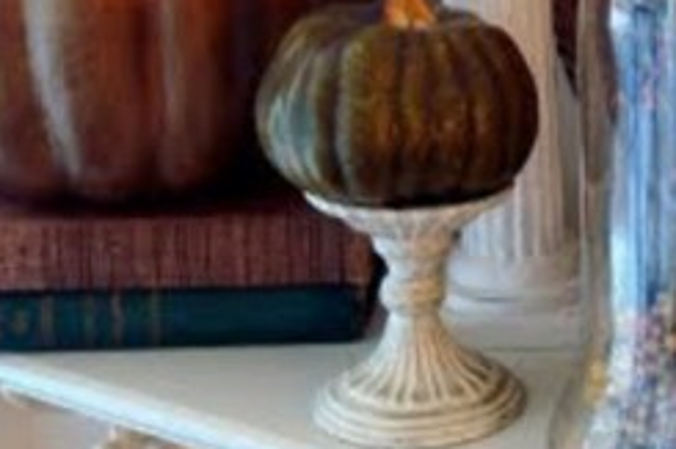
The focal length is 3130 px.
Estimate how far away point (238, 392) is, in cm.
139.8
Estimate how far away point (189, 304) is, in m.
1.424
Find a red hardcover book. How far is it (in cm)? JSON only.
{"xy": [81, 238], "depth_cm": 142.1}
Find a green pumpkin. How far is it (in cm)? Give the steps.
Pixel: (398, 103)
Edge pixels: (257, 97), (536, 106)
Size in the image = √((536 - 257)² + (106 - 97)²) = 279 px
Real size ≈ 11.4 cm
Depth = focal length · real size / size in the image = 3130 · 11.4 / 279 = 127.9 cm
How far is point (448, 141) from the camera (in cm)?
127.5
